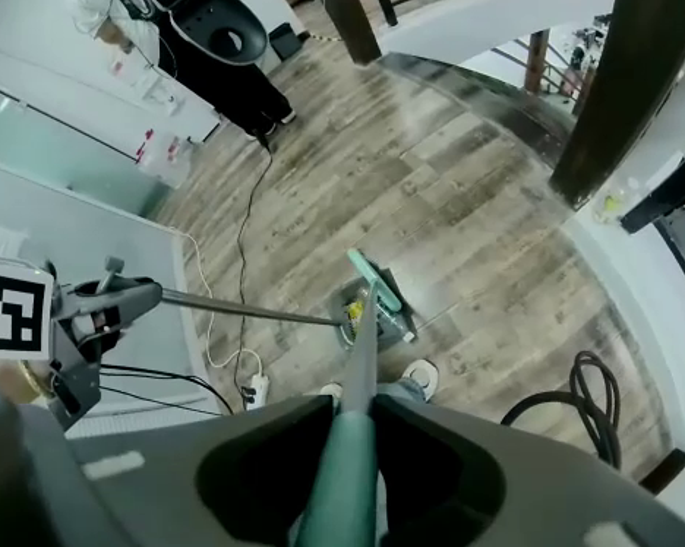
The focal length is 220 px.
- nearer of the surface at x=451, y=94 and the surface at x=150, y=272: the surface at x=451, y=94
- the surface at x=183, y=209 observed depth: 168.7 cm
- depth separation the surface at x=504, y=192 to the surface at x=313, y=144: 46.3 cm
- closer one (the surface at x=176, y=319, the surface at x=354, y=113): the surface at x=354, y=113
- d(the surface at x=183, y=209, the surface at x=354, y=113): 159.3 cm
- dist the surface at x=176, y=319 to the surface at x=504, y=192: 178.0 cm
